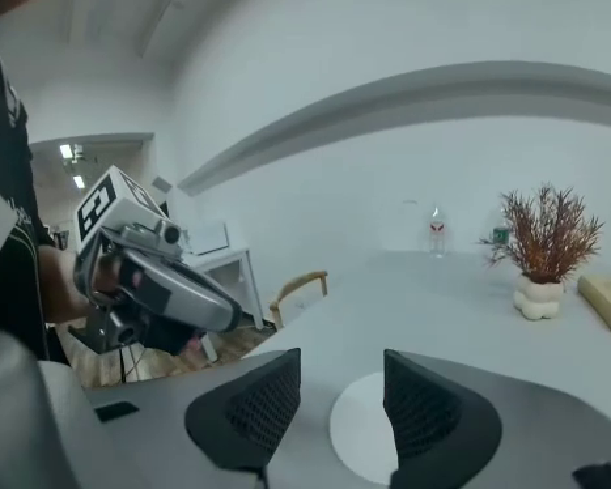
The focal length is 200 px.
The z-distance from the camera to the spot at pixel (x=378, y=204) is 900 mm.
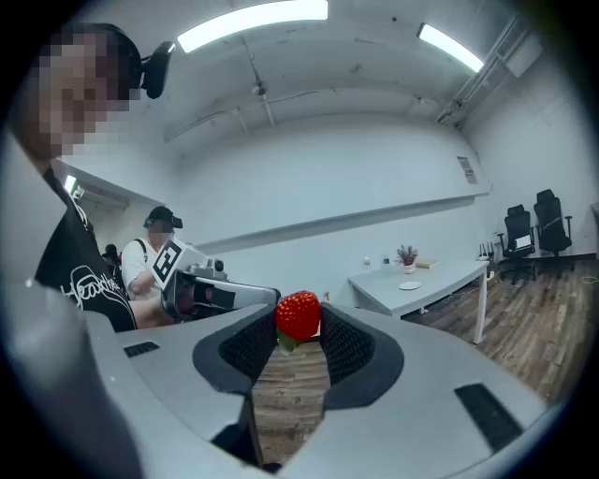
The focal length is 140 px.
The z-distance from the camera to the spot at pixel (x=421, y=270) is 1079 mm.
